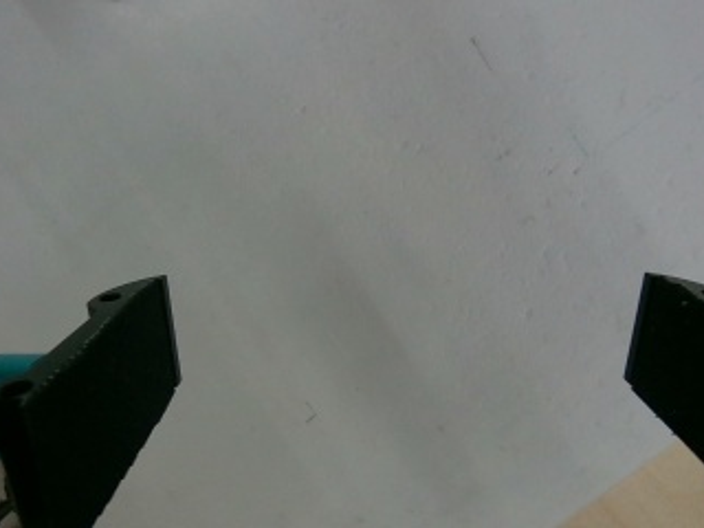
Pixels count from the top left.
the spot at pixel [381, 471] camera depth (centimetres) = 19.4
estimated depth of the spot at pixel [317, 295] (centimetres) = 18.7
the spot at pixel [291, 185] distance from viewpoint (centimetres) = 18.3
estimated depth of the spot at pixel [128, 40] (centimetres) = 17.6
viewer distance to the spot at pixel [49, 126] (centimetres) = 17.6
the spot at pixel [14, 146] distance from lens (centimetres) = 17.6
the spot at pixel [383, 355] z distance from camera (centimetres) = 19.1
